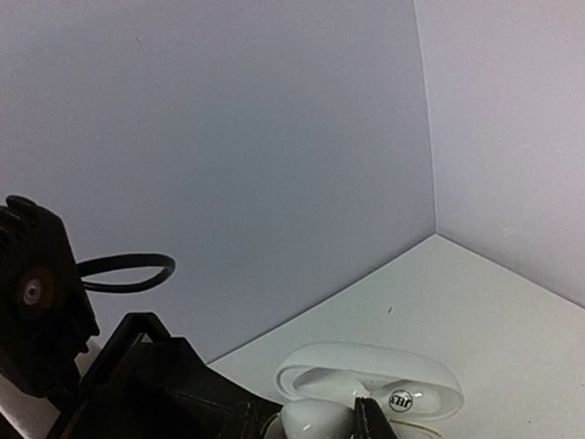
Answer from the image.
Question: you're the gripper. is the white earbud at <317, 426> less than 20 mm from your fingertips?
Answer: Yes

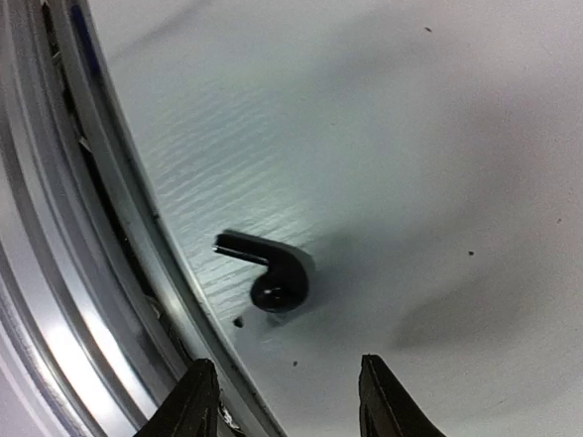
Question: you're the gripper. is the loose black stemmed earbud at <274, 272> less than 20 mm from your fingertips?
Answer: No

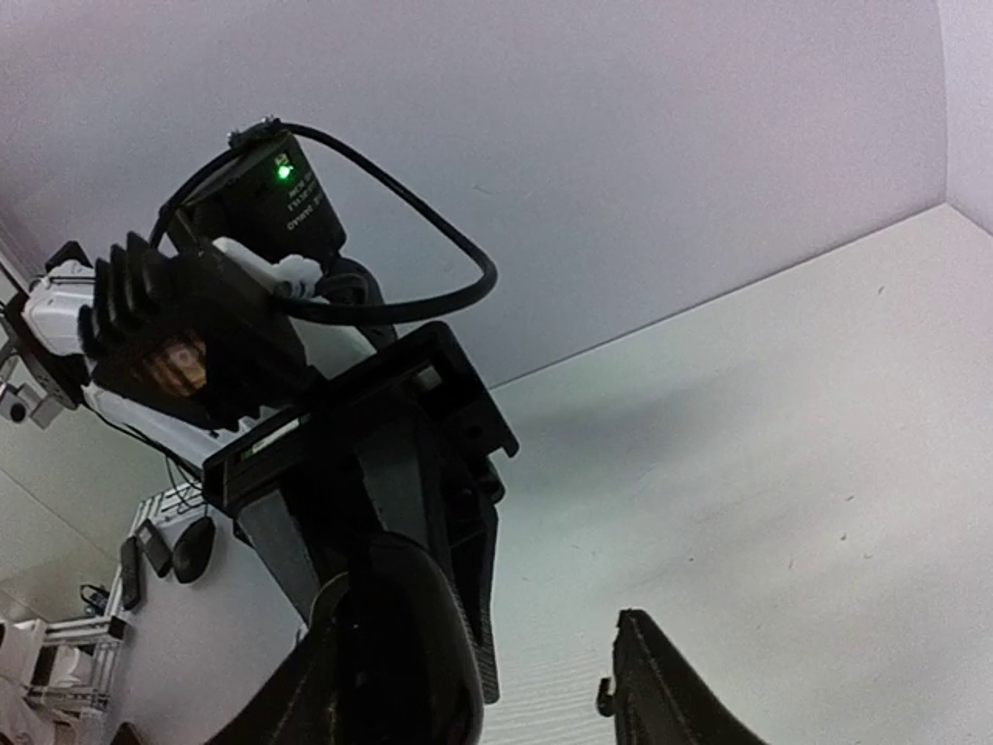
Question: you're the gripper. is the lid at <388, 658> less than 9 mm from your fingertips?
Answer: No

